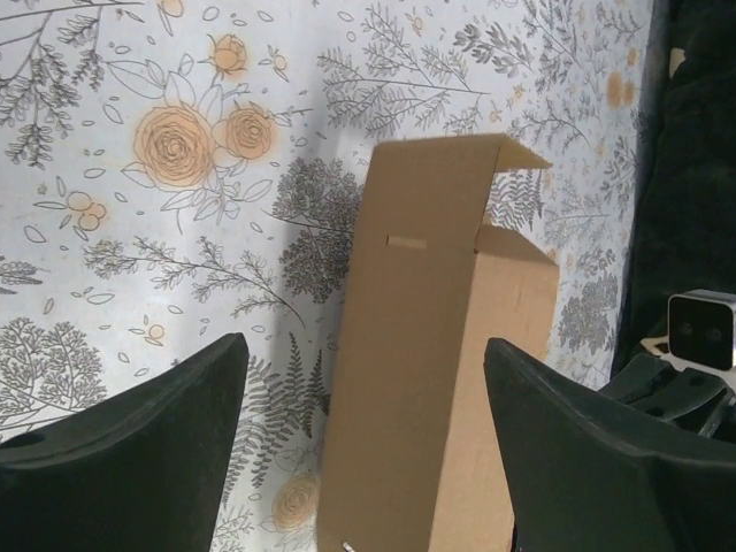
- Does moving the gripper forward 8 centimetres result in the fingertips passing the box near <452, 284>?
- yep
- The box near <452, 284> is the target. Which way does the flowered table cover near <130, 140> have to move in the image to reach it, right or left?
- right
- Starting at the box near <452, 284> in the picture, would you move down or up to reach the flowered table cover near <130, 140>?
- up
